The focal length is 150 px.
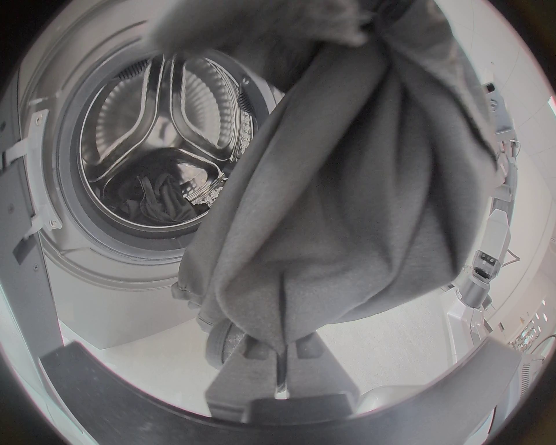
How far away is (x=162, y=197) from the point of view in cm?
28.9

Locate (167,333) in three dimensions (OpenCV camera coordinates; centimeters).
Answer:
(-32.0, 32.2, 31.1)

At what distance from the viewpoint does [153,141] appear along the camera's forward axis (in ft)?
0.941

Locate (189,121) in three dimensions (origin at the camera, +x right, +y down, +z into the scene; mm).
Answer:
(-242, -279, 330)

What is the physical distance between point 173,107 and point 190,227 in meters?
0.312

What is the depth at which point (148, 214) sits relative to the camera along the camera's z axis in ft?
0.797

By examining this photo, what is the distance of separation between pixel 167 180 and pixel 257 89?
29.5 centimetres

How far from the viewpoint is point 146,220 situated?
235mm

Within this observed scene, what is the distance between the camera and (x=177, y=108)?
0.282 metres

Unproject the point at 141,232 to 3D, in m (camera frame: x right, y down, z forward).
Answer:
(-0.240, 0.018, 0.209)

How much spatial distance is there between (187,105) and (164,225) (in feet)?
1.048

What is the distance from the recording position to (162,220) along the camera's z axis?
0.261m

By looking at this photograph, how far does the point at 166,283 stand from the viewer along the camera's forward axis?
9.21 inches

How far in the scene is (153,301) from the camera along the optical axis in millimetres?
229

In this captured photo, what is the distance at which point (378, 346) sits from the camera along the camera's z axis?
0.493m
